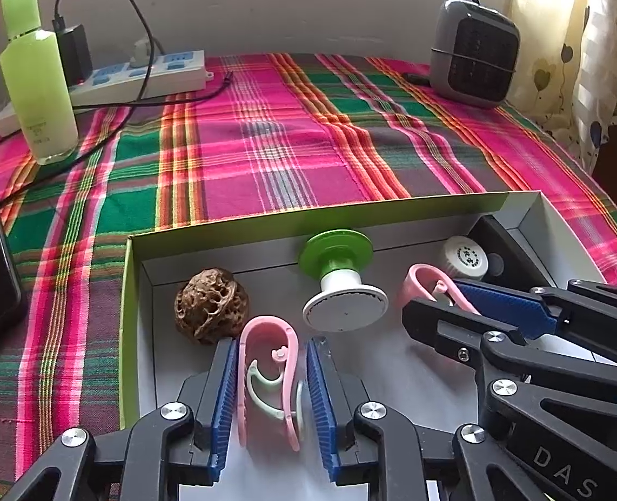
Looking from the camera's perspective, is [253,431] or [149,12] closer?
[253,431]

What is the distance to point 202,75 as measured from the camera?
29.2 cm

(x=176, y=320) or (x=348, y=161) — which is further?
(x=348, y=161)

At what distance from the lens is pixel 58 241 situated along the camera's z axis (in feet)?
0.517

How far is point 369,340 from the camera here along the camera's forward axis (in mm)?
141

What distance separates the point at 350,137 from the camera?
0.245 meters

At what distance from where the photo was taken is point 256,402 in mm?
105

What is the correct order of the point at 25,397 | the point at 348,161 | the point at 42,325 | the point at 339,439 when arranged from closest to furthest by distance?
the point at 339,439, the point at 25,397, the point at 42,325, the point at 348,161

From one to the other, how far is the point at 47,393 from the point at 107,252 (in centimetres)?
8.1

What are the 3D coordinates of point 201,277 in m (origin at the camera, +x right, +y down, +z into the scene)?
(-0.040, 0.010, 0.120)

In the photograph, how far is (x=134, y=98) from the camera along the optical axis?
272 mm

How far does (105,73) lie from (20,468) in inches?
14.62

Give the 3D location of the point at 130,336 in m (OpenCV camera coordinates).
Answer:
(-0.061, 0.030, 0.100)

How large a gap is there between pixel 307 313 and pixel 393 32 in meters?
0.559

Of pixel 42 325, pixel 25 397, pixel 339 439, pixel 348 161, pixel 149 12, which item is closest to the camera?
pixel 339 439

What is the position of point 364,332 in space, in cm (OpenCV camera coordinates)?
(2.6, 3.6, 14.4)

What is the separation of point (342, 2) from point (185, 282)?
511mm

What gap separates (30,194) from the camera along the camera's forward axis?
0.593 feet

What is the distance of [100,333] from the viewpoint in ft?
0.414

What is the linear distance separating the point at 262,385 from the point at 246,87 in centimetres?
29.9

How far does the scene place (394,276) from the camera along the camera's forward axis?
0.165 metres

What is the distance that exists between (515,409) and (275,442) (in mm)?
84
